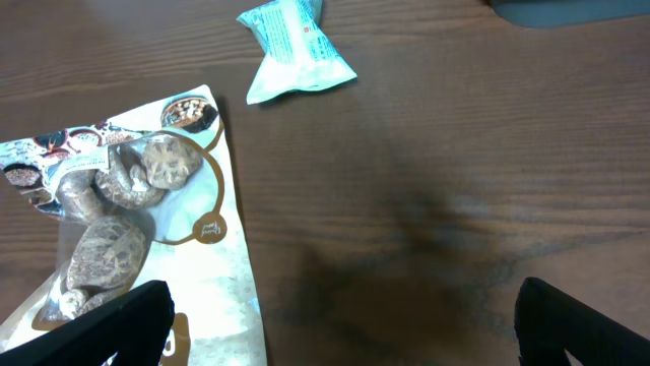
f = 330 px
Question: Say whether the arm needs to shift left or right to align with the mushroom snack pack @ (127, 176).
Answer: The mushroom snack pack @ (127, 176)? left.

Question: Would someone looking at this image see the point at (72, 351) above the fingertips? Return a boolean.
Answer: False.

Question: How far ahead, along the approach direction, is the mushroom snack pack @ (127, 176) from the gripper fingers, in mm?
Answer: That'd be 134 mm.

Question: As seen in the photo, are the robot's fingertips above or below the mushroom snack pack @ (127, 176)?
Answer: The robot's fingertips appear below the mushroom snack pack @ (127, 176) in the photo.

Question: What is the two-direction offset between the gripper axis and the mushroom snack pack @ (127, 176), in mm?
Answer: Go 138 mm left and 23 mm down.

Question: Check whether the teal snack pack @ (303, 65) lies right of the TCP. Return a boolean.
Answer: false

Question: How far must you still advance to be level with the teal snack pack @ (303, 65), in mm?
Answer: 199 mm or so.

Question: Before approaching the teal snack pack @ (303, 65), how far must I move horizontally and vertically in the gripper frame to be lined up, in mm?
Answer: It's 19 mm left and 42 mm up in the gripper's frame.

